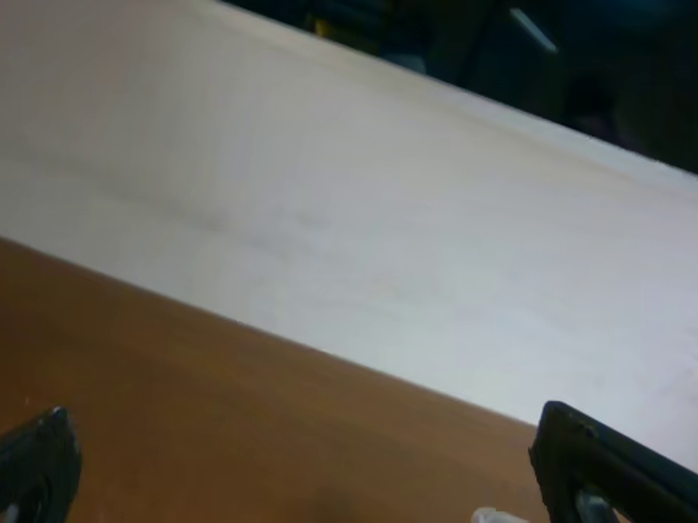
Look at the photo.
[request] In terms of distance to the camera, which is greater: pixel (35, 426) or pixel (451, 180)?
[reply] pixel (451, 180)
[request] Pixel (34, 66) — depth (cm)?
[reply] 56.7cm
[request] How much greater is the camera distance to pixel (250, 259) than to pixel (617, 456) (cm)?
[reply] 56.2cm
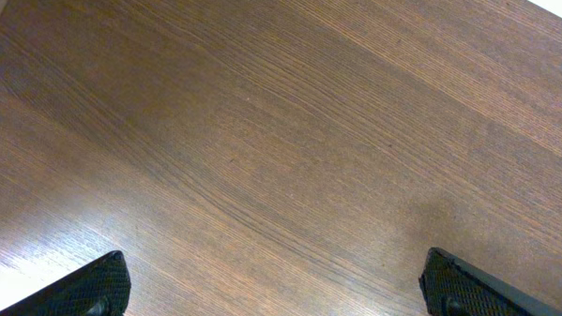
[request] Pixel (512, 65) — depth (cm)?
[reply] 37.9cm
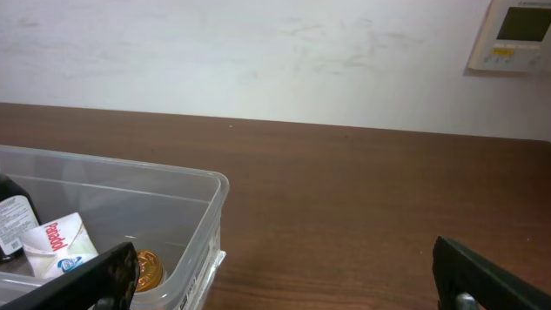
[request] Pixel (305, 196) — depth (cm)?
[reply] 40.1cm
